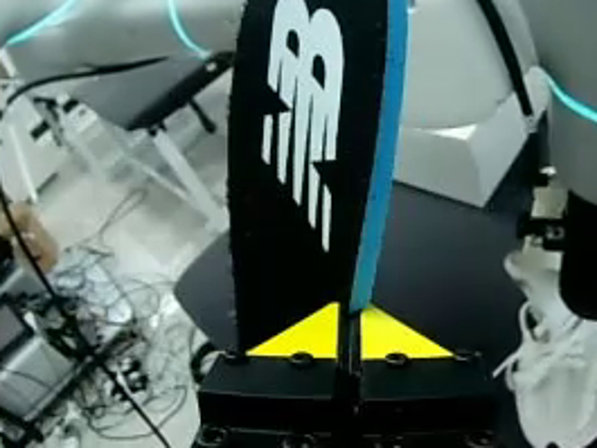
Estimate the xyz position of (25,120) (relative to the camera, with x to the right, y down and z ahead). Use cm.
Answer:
(-222.6, -72.6, 335.2)

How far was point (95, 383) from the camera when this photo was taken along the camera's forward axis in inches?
71.95

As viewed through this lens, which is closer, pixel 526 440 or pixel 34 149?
pixel 526 440

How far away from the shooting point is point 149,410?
5.390 feet

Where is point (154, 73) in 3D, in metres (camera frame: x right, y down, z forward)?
(-0.582, -0.574, 1.762)

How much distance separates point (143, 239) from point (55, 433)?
3.712 ft

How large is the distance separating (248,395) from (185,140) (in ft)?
9.969

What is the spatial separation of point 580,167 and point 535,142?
55.1cm

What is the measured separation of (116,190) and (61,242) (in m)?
0.508

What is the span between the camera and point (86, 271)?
2260 millimetres

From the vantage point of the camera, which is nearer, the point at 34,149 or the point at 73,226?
the point at 73,226

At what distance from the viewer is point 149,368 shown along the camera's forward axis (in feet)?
5.900

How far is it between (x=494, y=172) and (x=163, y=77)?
4.541 feet

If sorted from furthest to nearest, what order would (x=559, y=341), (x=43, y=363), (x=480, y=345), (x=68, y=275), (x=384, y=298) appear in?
(x=68, y=275) → (x=43, y=363) → (x=384, y=298) → (x=480, y=345) → (x=559, y=341)

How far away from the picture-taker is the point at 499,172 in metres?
0.684

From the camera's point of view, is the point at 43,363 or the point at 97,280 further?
the point at 97,280

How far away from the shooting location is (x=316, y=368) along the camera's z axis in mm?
92

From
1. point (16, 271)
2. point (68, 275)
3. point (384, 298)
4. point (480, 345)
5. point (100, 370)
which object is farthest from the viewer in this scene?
point (68, 275)

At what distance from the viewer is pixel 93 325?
196.4 cm

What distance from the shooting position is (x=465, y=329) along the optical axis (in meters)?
0.567

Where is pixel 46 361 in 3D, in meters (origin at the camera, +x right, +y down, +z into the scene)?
(-1.029, 0.597, 1.709)

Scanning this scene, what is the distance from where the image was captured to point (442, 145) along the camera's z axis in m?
0.629

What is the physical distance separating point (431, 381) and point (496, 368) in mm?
498
